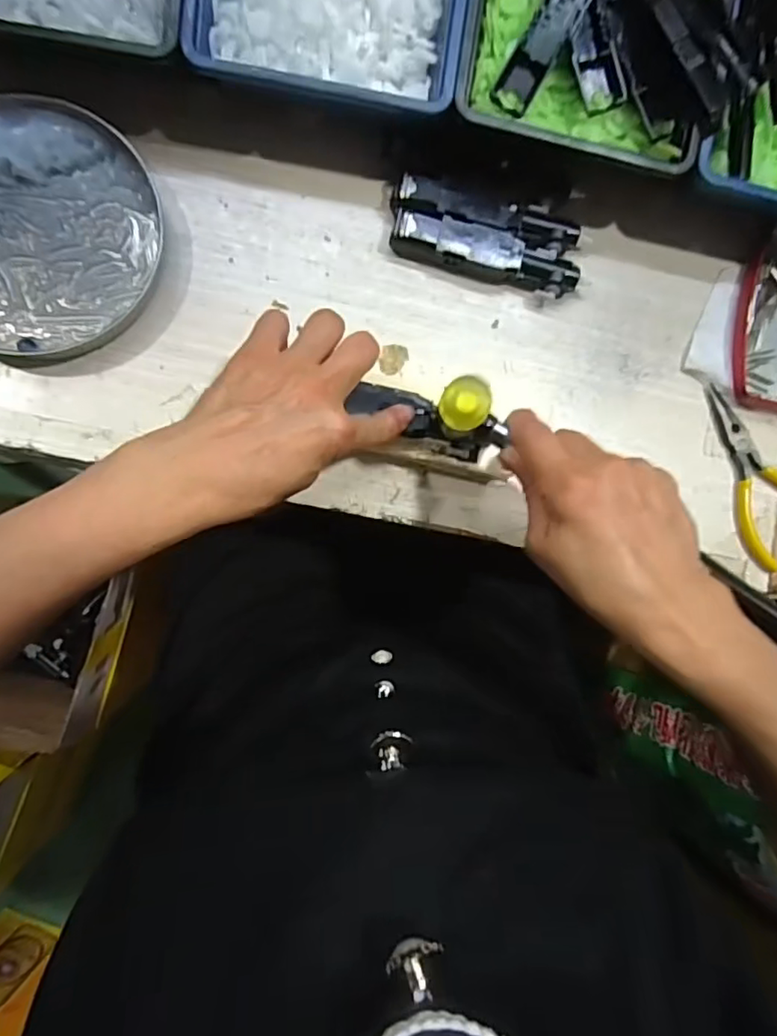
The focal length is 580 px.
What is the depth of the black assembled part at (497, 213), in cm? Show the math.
Opposite edges: (393, 189), (579, 238)
Actual span ≈ 12.1 cm
Span in the image = √((579 - 393)² + (238 - 189)²) = 192 px
Depth = focal length × actual span / span in the image = 580 × 12.1 / 192 = 36.6 cm
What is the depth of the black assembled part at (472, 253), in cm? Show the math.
Opposite edges: (391, 229), (578, 280)
Actual span ≈ 12.3 cm
Span in the image = √((578 - 391)² + (280 - 229)²) = 194 px
Depth = focal length × actual span / span in the image = 580 × 12.3 / 194 = 36.8 cm
